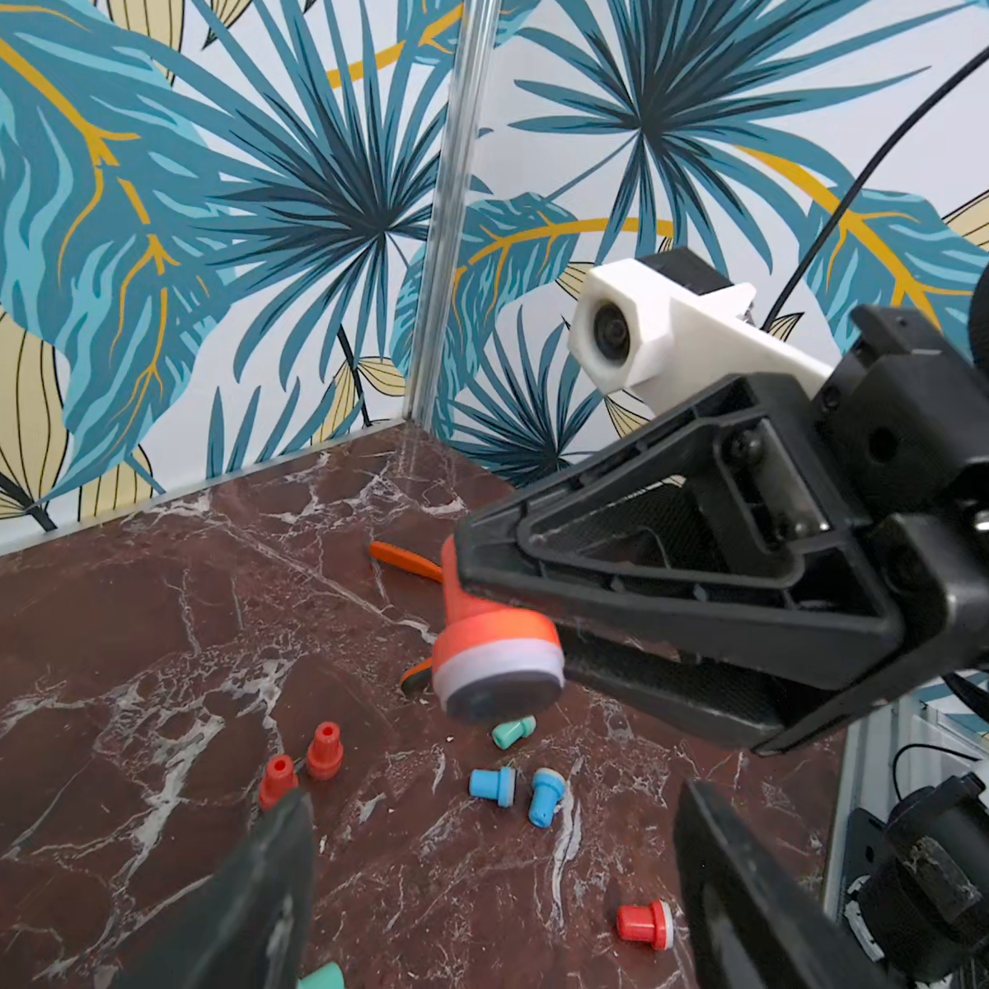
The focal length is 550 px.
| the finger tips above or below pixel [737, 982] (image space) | above |
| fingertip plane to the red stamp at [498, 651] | 1.6 centimeters |
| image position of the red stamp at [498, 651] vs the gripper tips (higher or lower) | higher |
